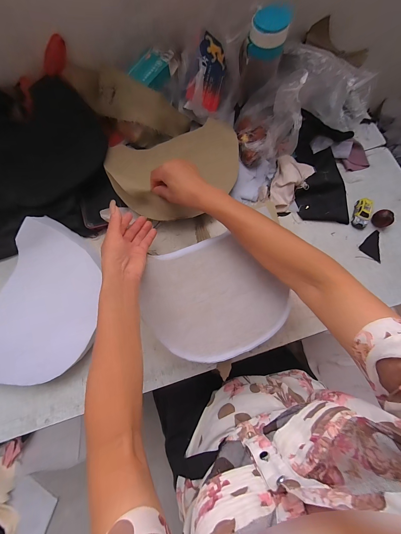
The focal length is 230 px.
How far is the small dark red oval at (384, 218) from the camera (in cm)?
47.7
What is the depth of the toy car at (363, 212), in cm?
47.9
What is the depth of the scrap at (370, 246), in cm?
47.6
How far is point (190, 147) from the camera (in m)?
0.429
